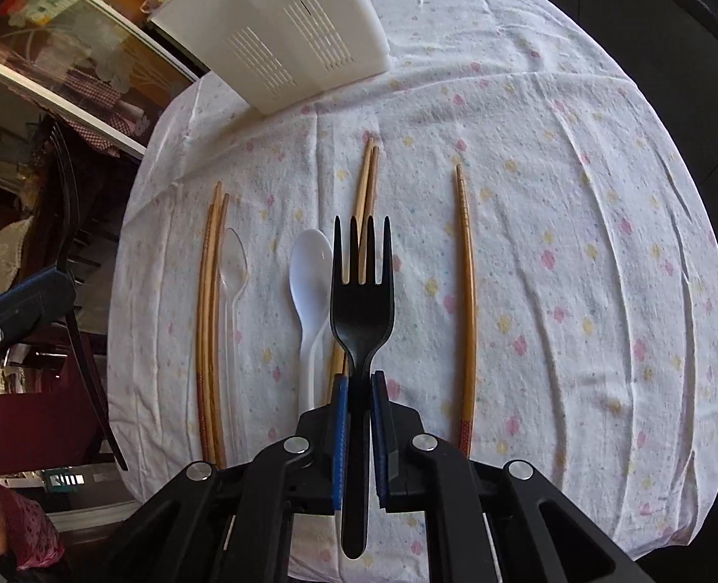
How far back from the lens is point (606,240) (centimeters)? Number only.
13.4
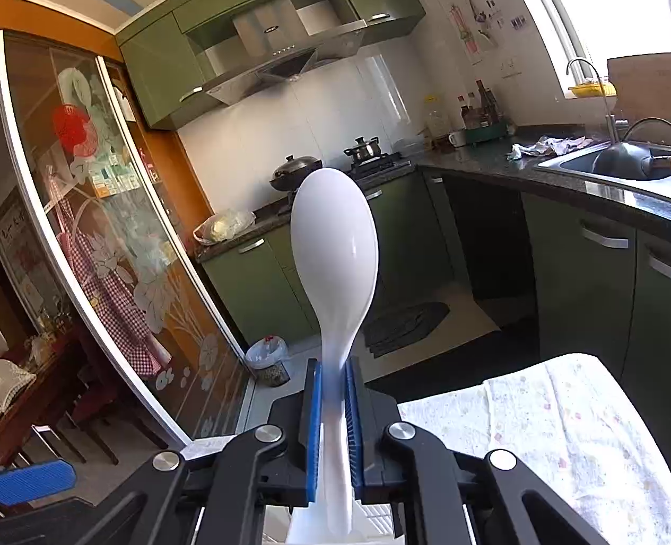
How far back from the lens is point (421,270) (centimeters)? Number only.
179.1
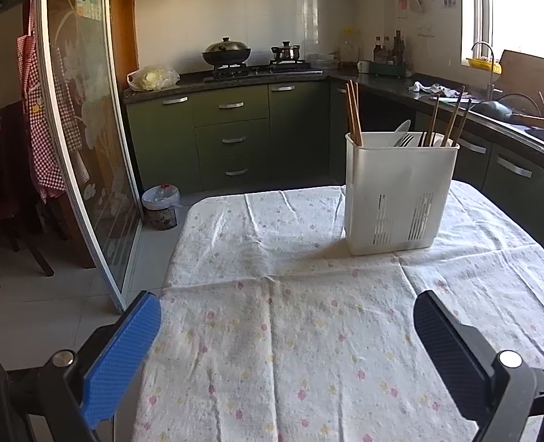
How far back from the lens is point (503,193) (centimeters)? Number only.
70.7
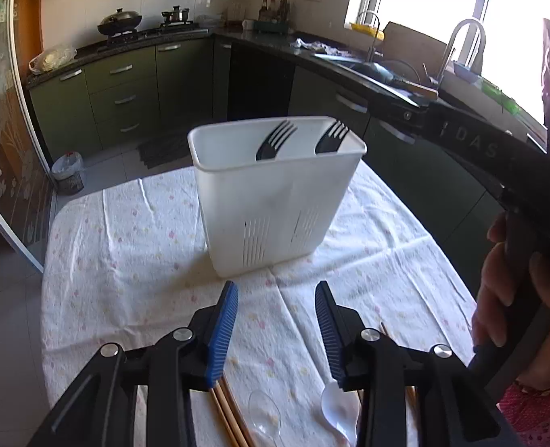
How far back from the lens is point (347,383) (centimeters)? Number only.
6.0
